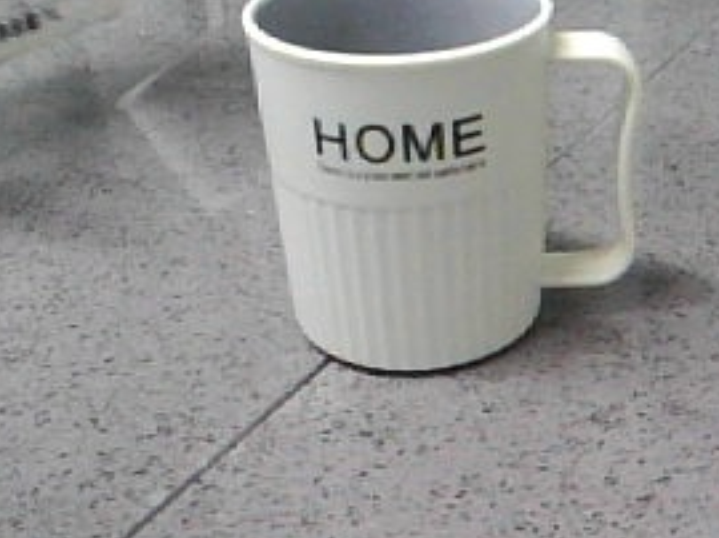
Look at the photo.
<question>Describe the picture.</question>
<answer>A pale mug with a handle and the word HOME on it stands on a grey speckled tiled surface, with something clear and plastic-like at the upper left.</answer>
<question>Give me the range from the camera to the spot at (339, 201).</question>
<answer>353 millimeters</answer>
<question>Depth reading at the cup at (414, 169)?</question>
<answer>342 millimeters</answer>
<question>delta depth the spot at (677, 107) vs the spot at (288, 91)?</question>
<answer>186 millimeters</answer>
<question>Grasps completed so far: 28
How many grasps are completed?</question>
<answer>So far, 28 grasps have been completed.</answer>
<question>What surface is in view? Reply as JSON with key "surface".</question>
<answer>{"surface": "grey speckled tiles"}</answer>
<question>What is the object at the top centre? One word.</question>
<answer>Mug</answer>
